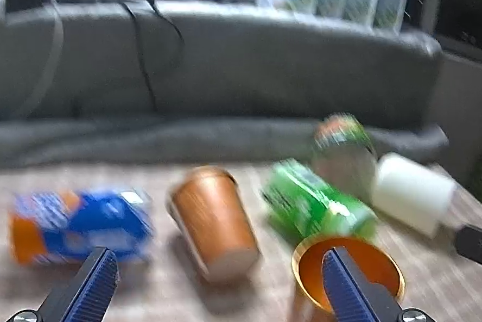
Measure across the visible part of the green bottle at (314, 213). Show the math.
Physical size ≈ 5.8 cm
Edges: (300, 237), (332, 187)
Size in the image = √((332 − 300)² + (237 − 187)²) = 59 px
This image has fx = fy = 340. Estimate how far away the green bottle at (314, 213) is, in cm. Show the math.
Depth = focal length × physical size / size in the image = 340 × 5.8 / 59 = 33.4 cm
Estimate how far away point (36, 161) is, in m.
0.394
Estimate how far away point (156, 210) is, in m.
0.359
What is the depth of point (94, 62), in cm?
40.2
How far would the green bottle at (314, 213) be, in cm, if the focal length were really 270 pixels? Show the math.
Depth = focal length × physical size / size in the image = 270 × 5.8 / 59 = 26.5 cm
